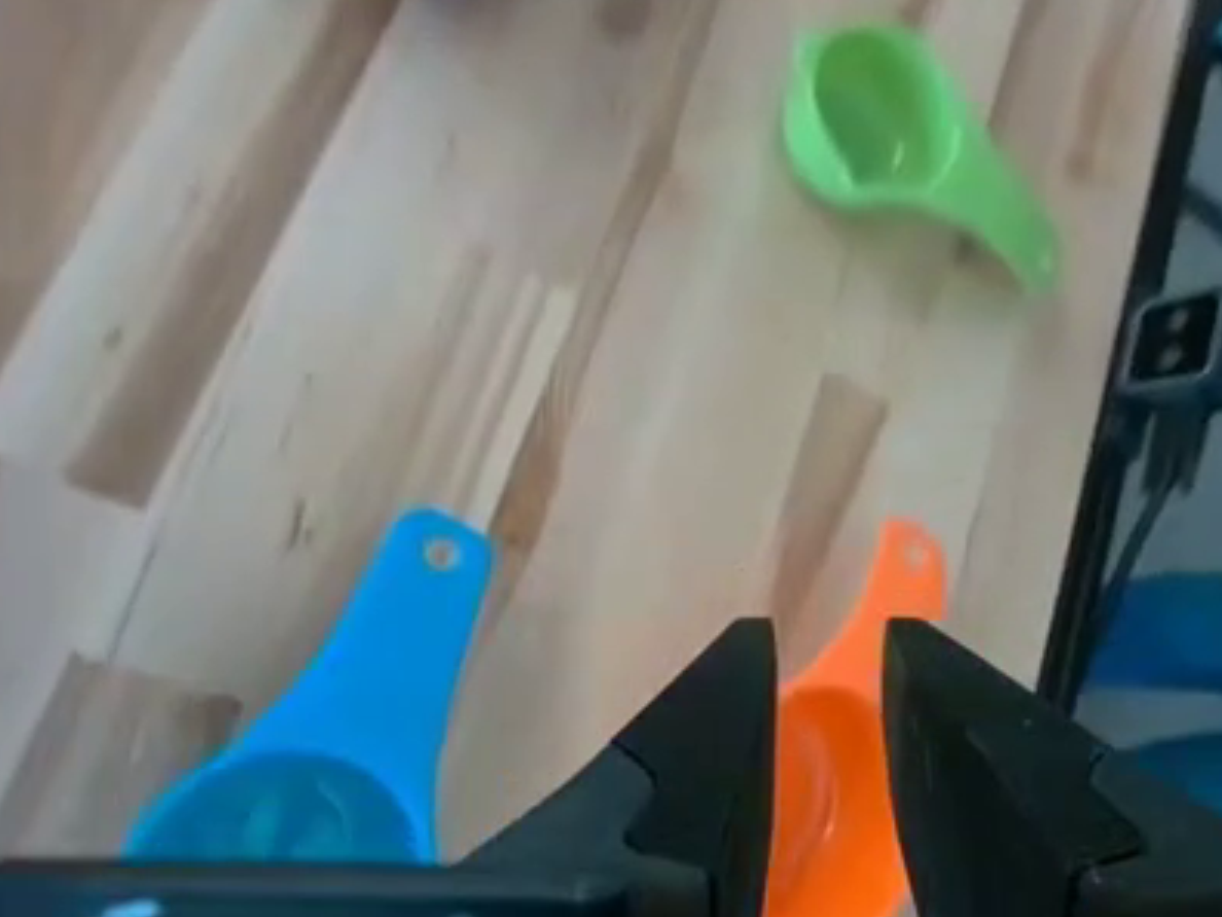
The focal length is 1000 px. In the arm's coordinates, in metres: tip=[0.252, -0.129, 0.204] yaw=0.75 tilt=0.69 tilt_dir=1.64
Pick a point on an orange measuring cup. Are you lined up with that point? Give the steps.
Orange measuring cup: at (828, 727)
Going straight down, the gripper lands at: (471, 667)
Gap right in the image ≈ 0.130 m
Gap up in the image ≈ -0.020 m
Image right, in the arm's axes = (cos(yaw), sin(yaw)) = (cos(0.75), sin(0.75)) = (0.732, 0.682)
Image up, in the arm's axes = (-sin(yaw), cos(yaw)) = (-0.682, 0.732)
Move = gap right × image right + gap up × image up = 0.130 × (0.732, 0.682) + (-0.020) × (-0.682, 0.732) = (0.109, 0.074) m
Target = tip + move = (0.252, -0.129) + (0.109, 0.074) = (0.361, -0.055) m
Length of the move = √(0.109² + 0.074²) = 0.132 m
Lined up (within 0.02 m)? 0.132 ≥ 0.02, so no
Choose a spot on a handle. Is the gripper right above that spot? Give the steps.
Handle: at (905, 575)
Going straight down, the gripper lands at: (471, 667)
Gap right in the image ≈ 0.169 m
Gap up in the image ≈ 0.035 m
Image right, in the arm's axes = (cos(yaw), sin(yaw)) = (cos(0.75), sin(0.75)) = (0.732, 0.682)
Image up, in the arm's axes = (-sin(yaw), cos(yaw)) = (-0.682, 0.732)
Move = gap right × image right + gap up × image up = 0.169 × (0.732, 0.682) + 0.035 × (-0.682, 0.732) = (0.100, 0.141) m
Target = tip + move = (0.252, -0.129) + (0.100, 0.141) = (0.352, 0.012) m
Length of the move = √(0.100² + 0.141²) = 0.173 m
Lined up (within 0.02 m)? 0.173 ≥ 0.02, so no
